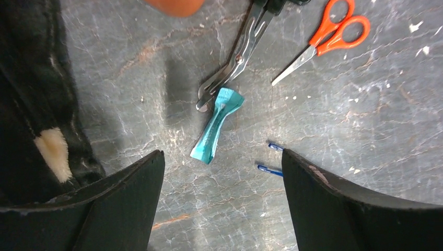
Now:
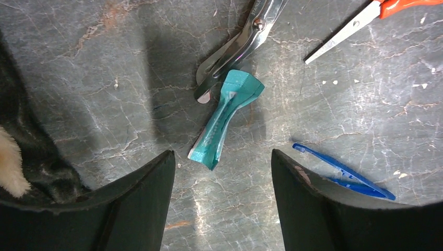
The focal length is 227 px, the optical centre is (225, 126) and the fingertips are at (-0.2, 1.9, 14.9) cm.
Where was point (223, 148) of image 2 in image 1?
[216, 148]
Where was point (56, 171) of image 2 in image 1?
[91, 165]
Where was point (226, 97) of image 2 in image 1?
[219, 107]
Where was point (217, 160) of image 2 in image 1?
[212, 158]
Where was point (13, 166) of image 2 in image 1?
[63, 158]
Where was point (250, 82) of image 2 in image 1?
[235, 96]
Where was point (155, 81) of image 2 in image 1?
[169, 97]
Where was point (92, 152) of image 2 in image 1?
[118, 151]
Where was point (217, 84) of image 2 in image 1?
[212, 99]
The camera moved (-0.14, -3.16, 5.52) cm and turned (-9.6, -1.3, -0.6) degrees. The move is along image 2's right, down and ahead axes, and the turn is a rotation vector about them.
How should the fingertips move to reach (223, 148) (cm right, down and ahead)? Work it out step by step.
Match in image 1: (216, 148)
Lens distortion: small
With the camera's turn undone = (216, 148) rotated by (9.6, 1.3, 0.6) degrees = (221, 110)
Shift in y = 110 − 148 = -38 px
Pixels from centre = 110 − 126 = -16 px
Depth = (focal length × move down − pixels from centre × move ahead) ÷ shift = (227 × (-3.16) − (-16) × 5.52) ÷ (-38) = (-717.32 − (-88.32)) ÷ (-38) = -629 ÷ (-38) = 16.6 cm
Right of the camera = (x − centre x) × depth ÷ focal length = (223 − 225) × 16.6 ÷ 227 = -0.1 cm
Down from the camera = (y − centre y) × depth ÷ focal length = (148 − 126) × 16.6 ÷ 227 = 1.6 cm
From the fingertips = (right, down, depth) − fingertips = (-0.1, 1.6, 16.6) − (-0.2, 1.9, 14.9) = (0.1, -0.3, 1.7) cm
Is that point where the fingertips would close? maybe
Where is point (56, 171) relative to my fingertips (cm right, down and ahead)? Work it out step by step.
Match in image 1: (91, 165)
Lens distortion: small
With the camera's turn undone = (91, 165) rotated by (9.6, 1.3, 0.6) degrees = (99, 125)
Shift in y = 125 − 171 = -46 px
Pixels from centre = 125 − 126 = -1 px
Depth = (focal length × move down − pixels from centre × move ahead) ÷ shift = (227 × (-3.16) − (-1) × 5.52) ÷ (-46) = (-717.32 − (-5.52)) ÷ (-46) = -711.8 ÷ (-46) = 15.5 cm
Right of the camera ≈ -11.7 cm
Down from the camera ≈ 3.2 cm
From the fingertips = (right, down, depth) − fingertips = (-11.7, 3.2, 15.5) − (-0.2, 1.9, 14.9) = (-11.5, 1.3, 0.6) cm
Is that point where the fingertips would close? no
